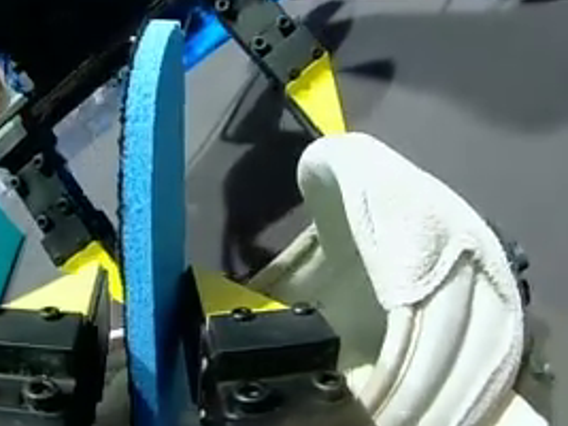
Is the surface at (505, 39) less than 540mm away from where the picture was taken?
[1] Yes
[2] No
1
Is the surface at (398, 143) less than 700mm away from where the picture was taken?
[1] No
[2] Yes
2
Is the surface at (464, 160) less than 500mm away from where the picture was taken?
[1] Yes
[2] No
1
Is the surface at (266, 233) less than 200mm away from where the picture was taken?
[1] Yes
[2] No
2
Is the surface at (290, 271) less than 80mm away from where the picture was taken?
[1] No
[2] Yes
1
